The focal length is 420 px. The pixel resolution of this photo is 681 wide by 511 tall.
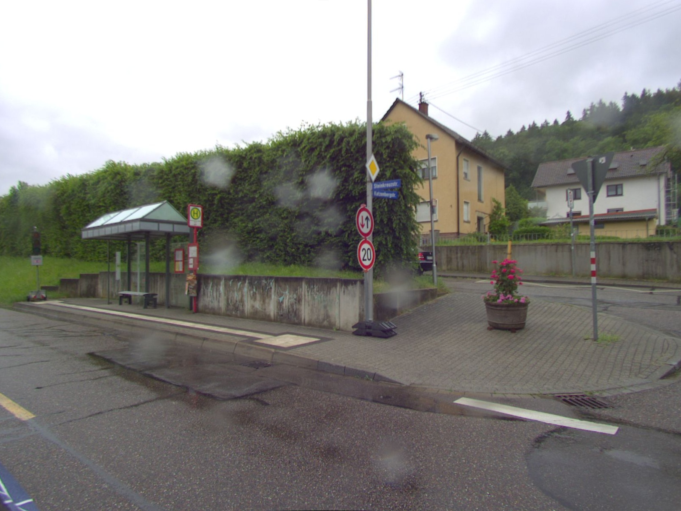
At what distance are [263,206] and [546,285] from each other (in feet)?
30.9

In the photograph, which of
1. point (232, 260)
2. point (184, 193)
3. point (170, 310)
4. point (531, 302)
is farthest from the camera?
point (184, 193)

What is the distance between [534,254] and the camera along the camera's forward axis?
1682 centimetres

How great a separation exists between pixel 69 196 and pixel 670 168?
2884cm

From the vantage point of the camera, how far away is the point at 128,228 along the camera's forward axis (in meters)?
11.8

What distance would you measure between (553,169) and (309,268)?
2182 inches

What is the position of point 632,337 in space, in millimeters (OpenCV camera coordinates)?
(4481, 1227, 6683)

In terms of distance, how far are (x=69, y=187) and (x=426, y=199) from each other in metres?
18.9

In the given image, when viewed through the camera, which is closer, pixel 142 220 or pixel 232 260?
pixel 142 220

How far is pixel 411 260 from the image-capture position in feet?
34.7

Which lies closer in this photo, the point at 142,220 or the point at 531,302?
the point at 531,302

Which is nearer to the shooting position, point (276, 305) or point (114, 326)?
point (276, 305)

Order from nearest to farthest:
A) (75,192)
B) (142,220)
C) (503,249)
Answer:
1. (142,220)
2. (503,249)
3. (75,192)

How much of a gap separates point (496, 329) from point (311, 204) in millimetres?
6138

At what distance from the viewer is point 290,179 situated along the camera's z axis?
1255 centimetres

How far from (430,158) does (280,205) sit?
4.66 metres

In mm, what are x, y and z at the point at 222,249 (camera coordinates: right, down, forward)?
(-4307, -221, 15336)

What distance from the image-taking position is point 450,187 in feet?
88.4

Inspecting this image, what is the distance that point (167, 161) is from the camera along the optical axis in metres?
16.5

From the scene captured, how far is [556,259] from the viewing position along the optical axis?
16.3 m

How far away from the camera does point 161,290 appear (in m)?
14.2

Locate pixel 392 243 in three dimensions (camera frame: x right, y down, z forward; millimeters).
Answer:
(1282, -288, 10519)

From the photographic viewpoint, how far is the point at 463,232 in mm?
27610
